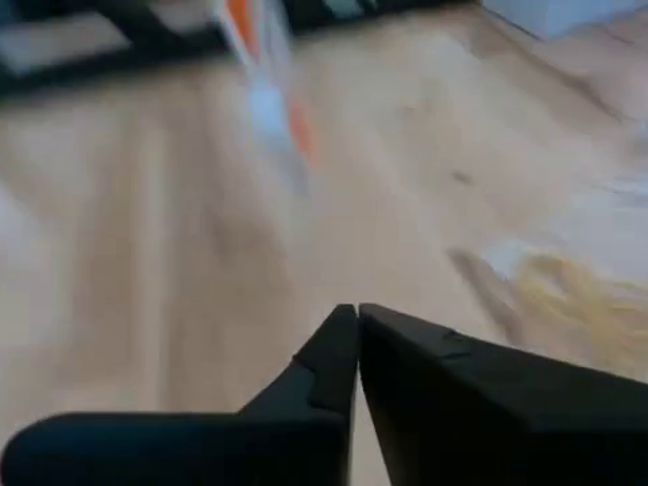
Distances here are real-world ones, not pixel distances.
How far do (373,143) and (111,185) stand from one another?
205 millimetres

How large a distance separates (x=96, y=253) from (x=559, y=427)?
30.3cm

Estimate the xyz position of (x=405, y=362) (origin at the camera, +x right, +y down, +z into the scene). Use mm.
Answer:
(14, 20, 74)

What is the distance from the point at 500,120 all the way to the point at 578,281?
156 mm

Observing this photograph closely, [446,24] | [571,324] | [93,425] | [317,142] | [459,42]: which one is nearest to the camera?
[93,425]

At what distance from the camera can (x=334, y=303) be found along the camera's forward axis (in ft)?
0.790

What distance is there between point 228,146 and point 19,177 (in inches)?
6.97

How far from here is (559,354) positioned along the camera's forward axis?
0.209 metres

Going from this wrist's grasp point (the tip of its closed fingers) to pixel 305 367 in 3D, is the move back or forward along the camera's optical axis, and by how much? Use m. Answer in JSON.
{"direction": "back", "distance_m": 0.039}

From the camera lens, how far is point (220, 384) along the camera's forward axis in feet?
0.706

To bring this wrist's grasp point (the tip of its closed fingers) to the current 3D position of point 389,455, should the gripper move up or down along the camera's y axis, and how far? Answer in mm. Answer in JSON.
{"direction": "down", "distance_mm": 20}

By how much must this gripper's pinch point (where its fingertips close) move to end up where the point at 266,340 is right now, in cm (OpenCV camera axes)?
(-3.8, 3.2, 12.0)

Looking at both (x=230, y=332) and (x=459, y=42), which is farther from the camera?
(x=459, y=42)

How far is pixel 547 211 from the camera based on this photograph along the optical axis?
0.271 m

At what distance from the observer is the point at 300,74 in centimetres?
42.3

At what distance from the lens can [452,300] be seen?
235mm

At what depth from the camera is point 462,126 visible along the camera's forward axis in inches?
13.38

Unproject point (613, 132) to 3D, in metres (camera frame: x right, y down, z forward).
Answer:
(0.207, -0.079, 0.316)

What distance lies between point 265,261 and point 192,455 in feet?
0.765

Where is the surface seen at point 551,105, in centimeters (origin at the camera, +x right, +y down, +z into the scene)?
(17.8, -10.7, 34.6)

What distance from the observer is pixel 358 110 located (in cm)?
36.9

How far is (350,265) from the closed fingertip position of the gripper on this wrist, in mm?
149

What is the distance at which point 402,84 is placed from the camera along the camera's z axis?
39.1cm

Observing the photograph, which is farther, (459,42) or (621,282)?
(459,42)

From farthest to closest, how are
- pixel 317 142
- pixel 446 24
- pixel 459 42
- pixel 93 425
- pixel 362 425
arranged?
pixel 446 24
pixel 459 42
pixel 317 142
pixel 362 425
pixel 93 425

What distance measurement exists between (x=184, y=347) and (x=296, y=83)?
11.02 inches

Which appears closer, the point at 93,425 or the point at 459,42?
the point at 93,425
